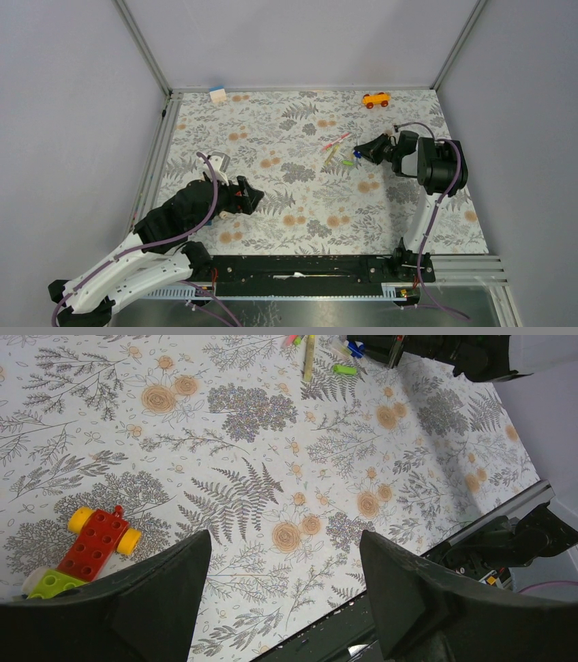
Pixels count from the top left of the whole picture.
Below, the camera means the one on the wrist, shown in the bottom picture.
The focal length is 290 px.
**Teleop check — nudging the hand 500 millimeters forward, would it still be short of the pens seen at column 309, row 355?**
no

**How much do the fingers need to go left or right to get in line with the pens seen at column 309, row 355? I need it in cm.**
right 3.2 centimeters

